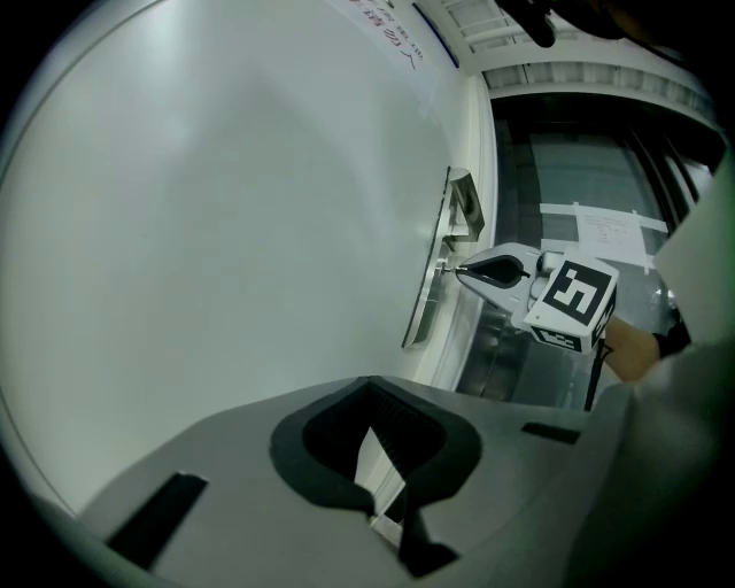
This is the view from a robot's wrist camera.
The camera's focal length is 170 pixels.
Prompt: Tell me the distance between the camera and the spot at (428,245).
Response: About 252 mm.

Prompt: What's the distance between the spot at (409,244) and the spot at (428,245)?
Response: Around 54 mm.

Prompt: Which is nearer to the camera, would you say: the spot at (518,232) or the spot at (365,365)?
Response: the spot at (365,365)

